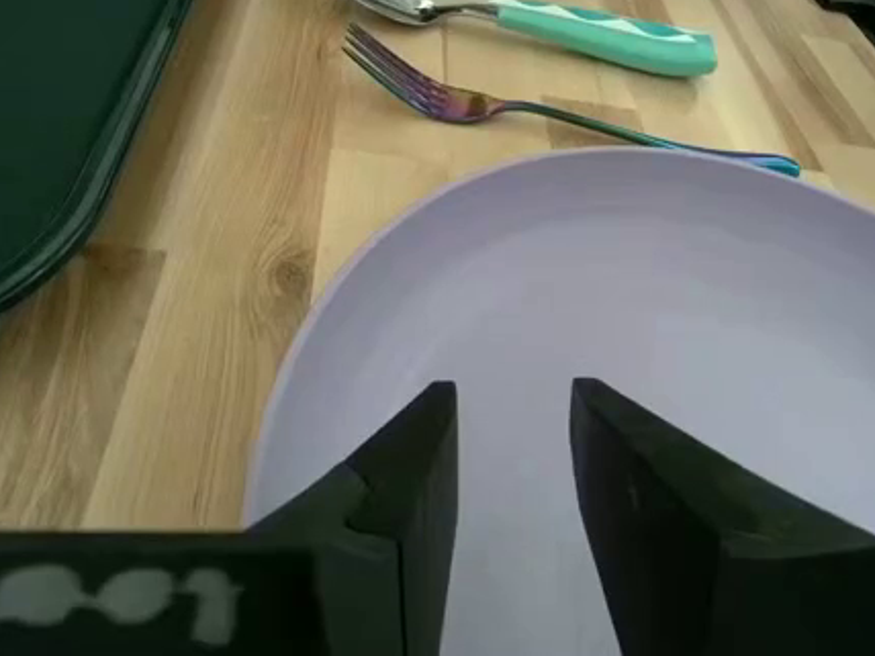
Query: Along the direction of approach, how far does the plate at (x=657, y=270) lie ahead of the tips? In inches, please.
Result: 4.8 inches
Query: For this frame, decide whether the end effector is aligned with the plate to within 1 inch.
Result: No
